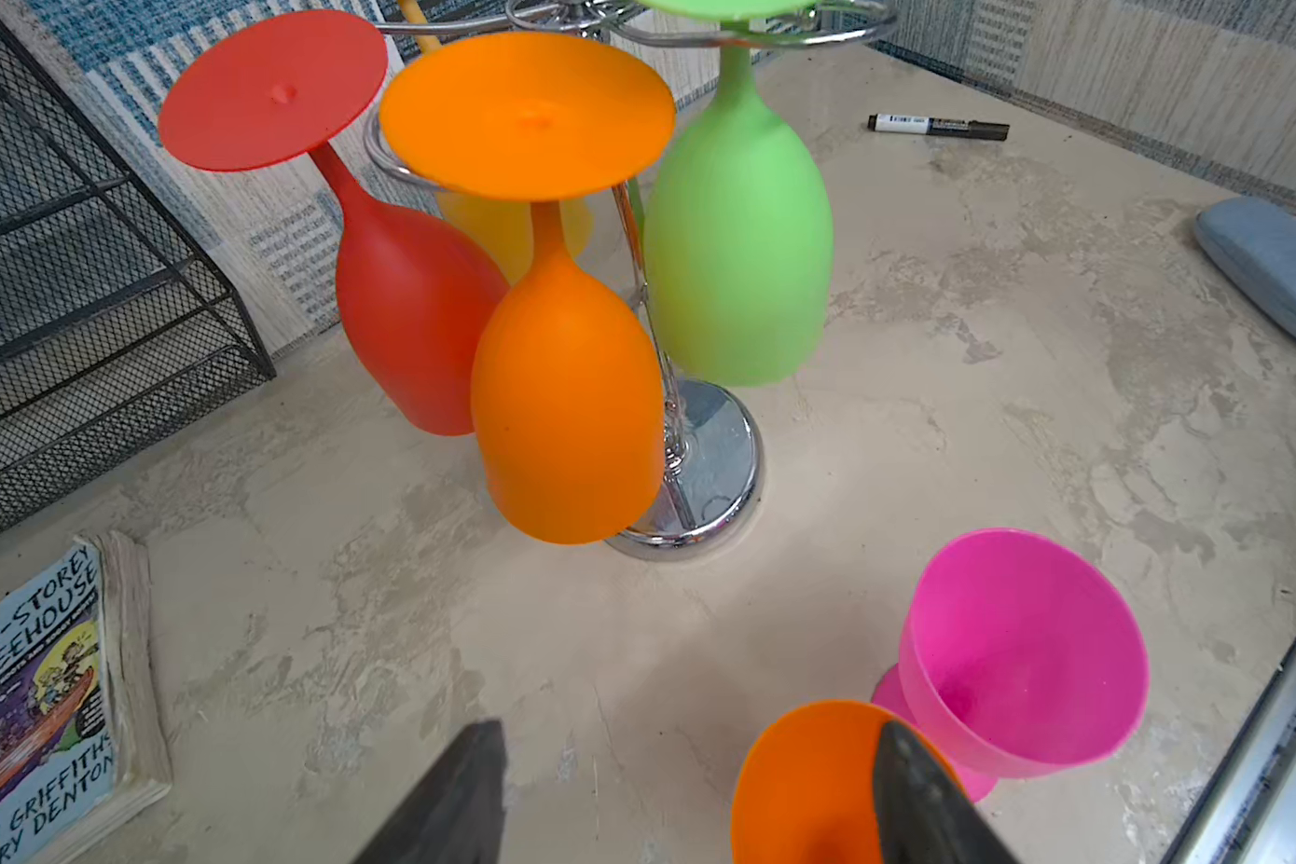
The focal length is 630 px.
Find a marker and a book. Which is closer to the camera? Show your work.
Marker: pixel (894, 124), depth ≈ 69.8 cm
Book: pixel (55, 757), depth ≈ 38.6 cm
Depths: 38.6 < 69.8
Closer to the camera: book
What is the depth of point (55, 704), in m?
0.406
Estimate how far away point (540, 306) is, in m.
0.206
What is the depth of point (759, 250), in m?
0.223
